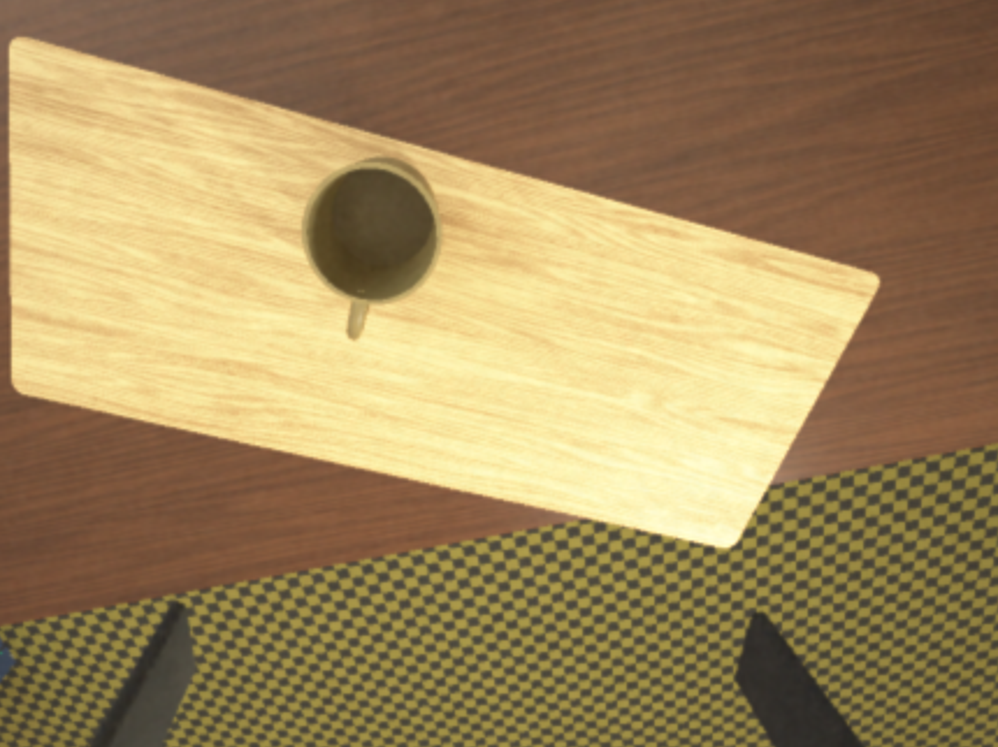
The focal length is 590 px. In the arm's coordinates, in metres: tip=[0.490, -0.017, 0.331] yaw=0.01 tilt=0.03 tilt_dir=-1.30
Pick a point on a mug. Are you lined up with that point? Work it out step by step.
Mug: at (372, 235)
Going straight down, the gripper lands at: (435, 273)
Offset right in the image ~ -0.047 m
Offset up in the image ~ 0.028 m
Image right, in the arm's axes = (cos(yaw), sin(yaw)) = (cos(0.01), sin(0.01)) = (1.000, 0.010)
Image up, in the arm's axes = (-sin(yaw), cos(yaw)) = (-0.010, 1.000)
Move = offset right * image right + offset up * image up = -0.047 * (1.000, 0.010) + 0.028 * (-0.010, 1.000) = (-0.047, 0.028) m
Target = tip + move = (0.490, -0.017) + (-0.047, 0.028) = (0.443, 0.011) m
Distance to move = sqrt((-0.047)**2 + 0.028**2) = 0.055 m
Lined up (within 0.02 m)? 0.055 >= 0.02, so no
